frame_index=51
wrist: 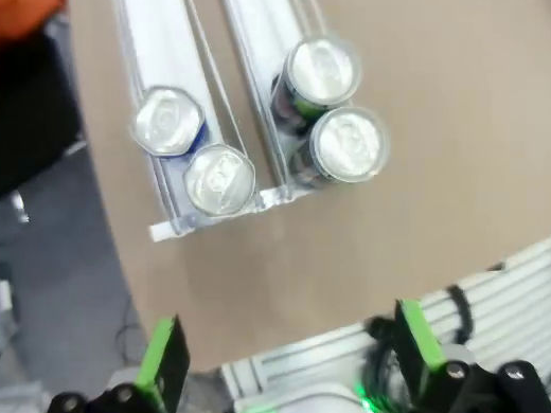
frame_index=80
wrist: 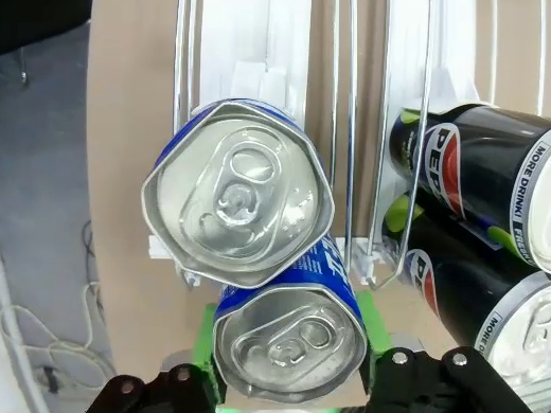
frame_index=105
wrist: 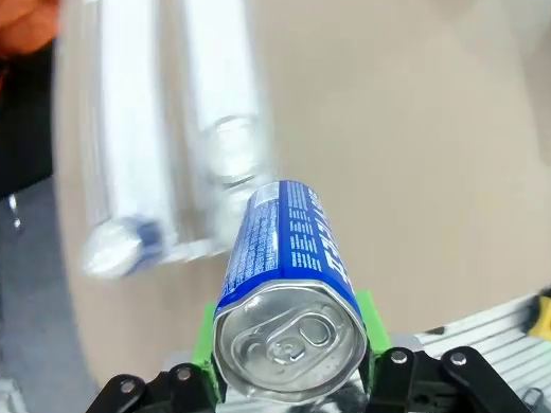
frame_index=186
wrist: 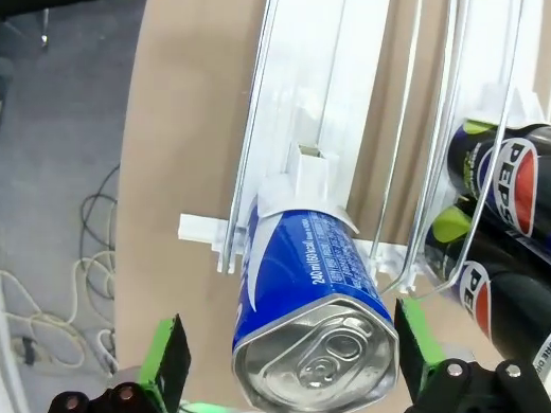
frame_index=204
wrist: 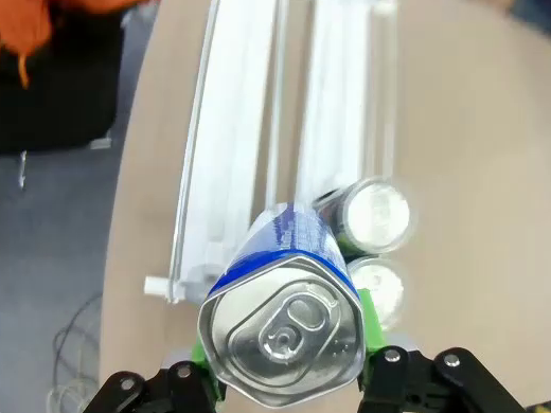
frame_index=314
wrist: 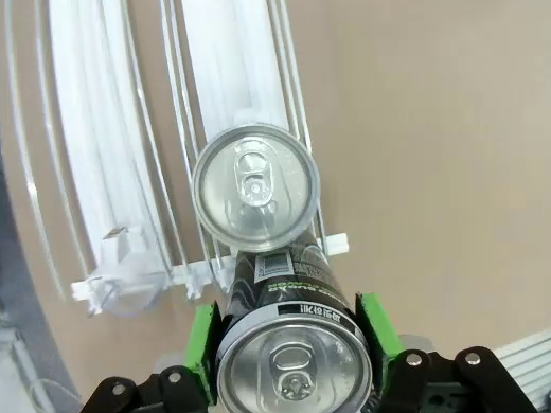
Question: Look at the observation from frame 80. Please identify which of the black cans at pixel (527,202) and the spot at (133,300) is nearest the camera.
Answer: the black cans at pixel (527,202)

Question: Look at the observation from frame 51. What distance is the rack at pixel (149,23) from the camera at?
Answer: about 38.7 centimetres

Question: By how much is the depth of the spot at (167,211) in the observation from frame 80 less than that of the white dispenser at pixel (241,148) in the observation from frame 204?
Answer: 29.7 centimetres

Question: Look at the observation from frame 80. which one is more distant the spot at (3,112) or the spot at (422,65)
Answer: the spot at (3,112)

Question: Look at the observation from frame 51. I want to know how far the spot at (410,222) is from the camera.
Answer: about 42.0 centimetres

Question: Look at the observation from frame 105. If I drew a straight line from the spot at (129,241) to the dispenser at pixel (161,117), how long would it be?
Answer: about 20.0 centimetres

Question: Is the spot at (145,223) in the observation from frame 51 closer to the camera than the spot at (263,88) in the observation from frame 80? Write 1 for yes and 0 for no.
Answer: 0

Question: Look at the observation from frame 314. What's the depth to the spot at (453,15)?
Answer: about 29.1 centimetres

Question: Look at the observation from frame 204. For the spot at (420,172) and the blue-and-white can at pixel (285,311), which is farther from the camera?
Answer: the spot at (420,172)

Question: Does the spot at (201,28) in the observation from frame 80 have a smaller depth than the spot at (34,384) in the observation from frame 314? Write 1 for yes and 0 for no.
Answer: 1

